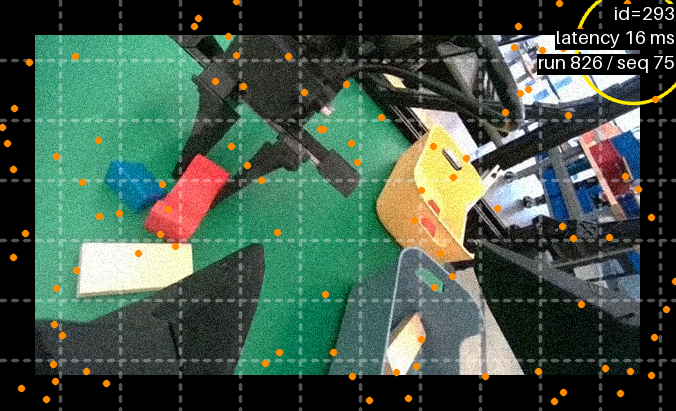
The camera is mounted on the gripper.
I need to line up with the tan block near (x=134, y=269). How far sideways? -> My estimate is 13.9 centimeters left.
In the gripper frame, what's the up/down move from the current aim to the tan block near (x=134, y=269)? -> Roughly 4.6 centimeters down.
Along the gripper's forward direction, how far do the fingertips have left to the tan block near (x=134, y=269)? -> About 6.8 centimeters.
